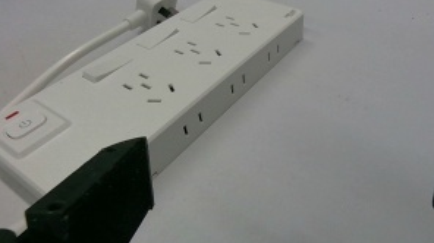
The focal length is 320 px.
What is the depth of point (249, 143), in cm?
18.9
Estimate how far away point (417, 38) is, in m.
0.265
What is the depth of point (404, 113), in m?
0.202
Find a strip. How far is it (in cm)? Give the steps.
Pixel: (166, 78)
Edges: (17, 176), (302, 17)
Apparent span = sqrt((302 - 17)^2 + (176 - 17)^2) = 326 px
Actual span ≈ 20.9 cm
Depth = focal length * actual span / apparent span = 320 * 20.9 / 326 = 20.5 cm
